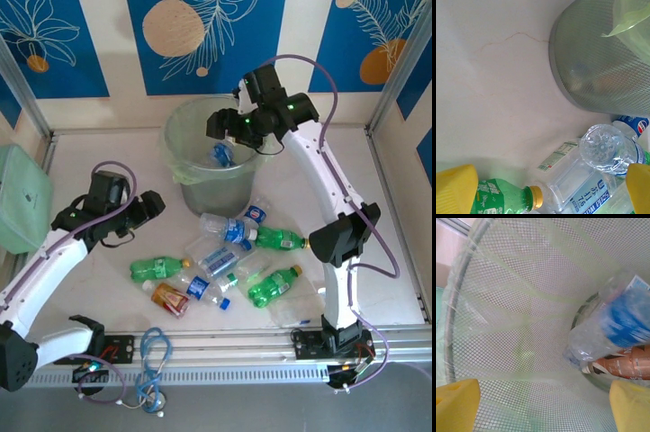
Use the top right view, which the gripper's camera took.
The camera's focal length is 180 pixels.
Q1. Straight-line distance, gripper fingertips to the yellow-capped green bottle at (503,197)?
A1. 14.0 cm in a straight line.

